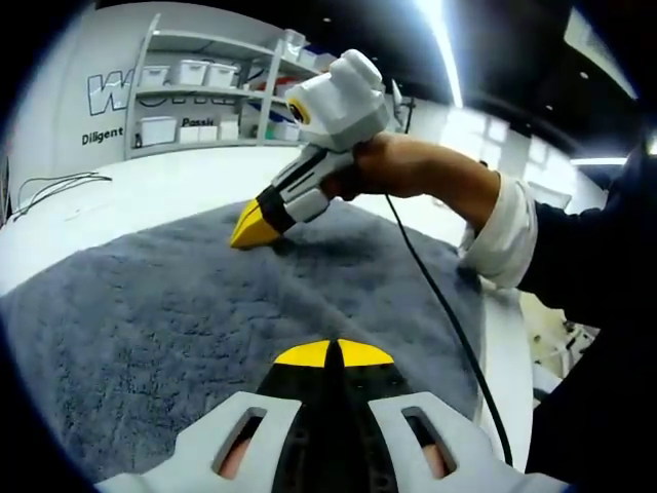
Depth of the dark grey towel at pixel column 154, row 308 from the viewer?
0.108 m
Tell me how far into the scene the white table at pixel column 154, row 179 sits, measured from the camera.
0.359 m
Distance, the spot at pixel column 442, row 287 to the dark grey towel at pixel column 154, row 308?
0.254 m
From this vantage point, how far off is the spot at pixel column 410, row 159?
0.174 m
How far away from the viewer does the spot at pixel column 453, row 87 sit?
3.033 m
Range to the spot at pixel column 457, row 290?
0.201 m
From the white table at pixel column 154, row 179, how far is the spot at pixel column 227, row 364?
0.491 m
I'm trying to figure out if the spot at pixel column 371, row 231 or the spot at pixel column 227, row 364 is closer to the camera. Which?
the spot at pixel column 227, row 364
